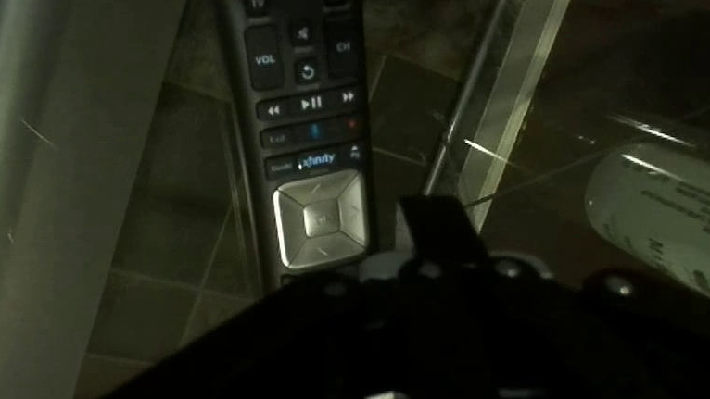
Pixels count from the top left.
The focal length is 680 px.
Depth-wise, the spot at pixel x=391, y=280 or the spot at pixel x=49, y=74: which comes first?
the spot at pixel x=391, y=280
Need depth of the remote located at x=306, y=75 from the camera. [inches] Roughly is fine.
9 inches
For this image, is the spot at pixel x=88, y=38 less than 4 inches away from the camera? Answer yes or no.
no
Not the pixel distance, the real one: how far is the remote located at x=306, y=75 from the spot at pixel x=49, y=74 (inches)? Roughly is fine.
4 inches
